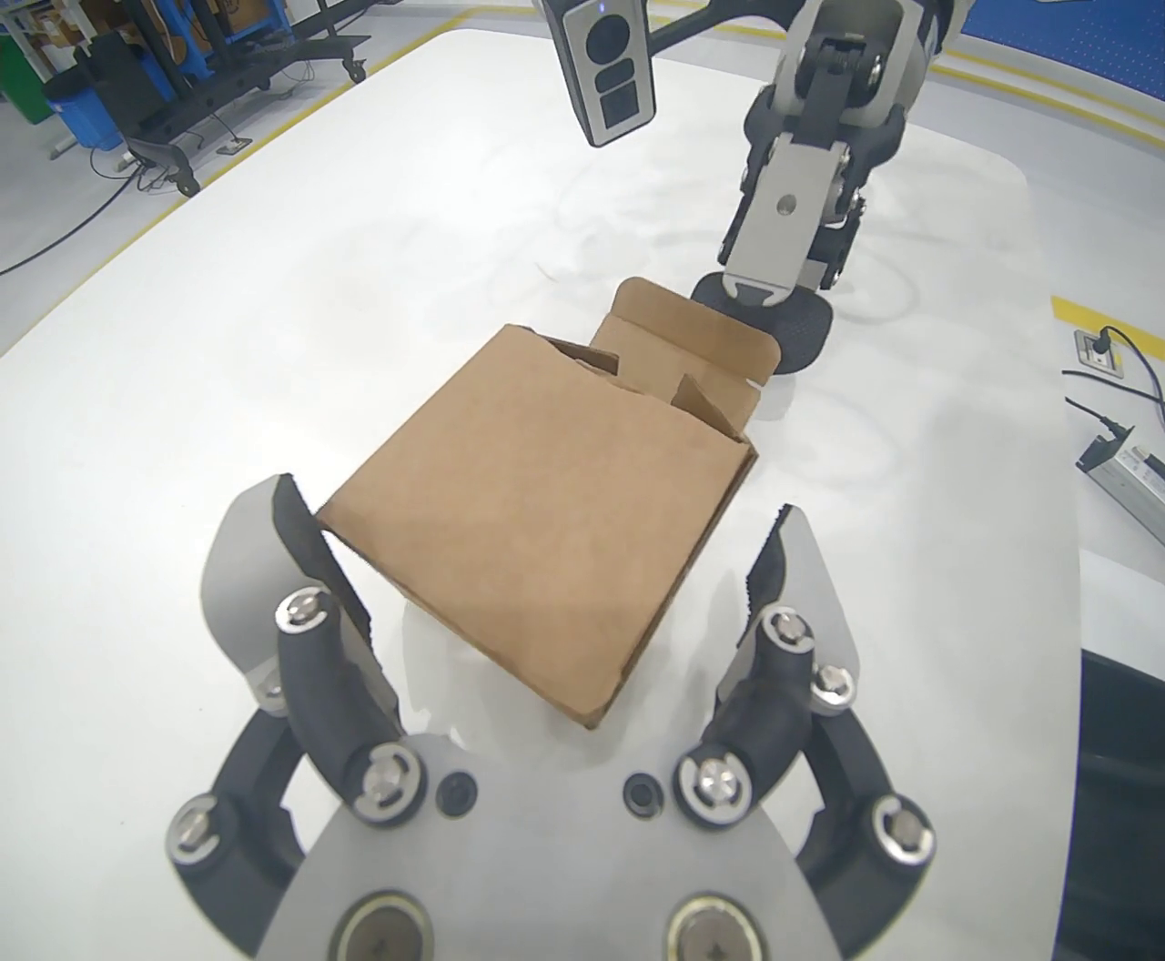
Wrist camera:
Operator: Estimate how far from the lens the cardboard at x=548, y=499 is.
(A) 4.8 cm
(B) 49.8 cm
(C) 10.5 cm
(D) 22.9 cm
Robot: C
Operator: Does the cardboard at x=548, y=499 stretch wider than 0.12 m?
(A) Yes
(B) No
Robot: B
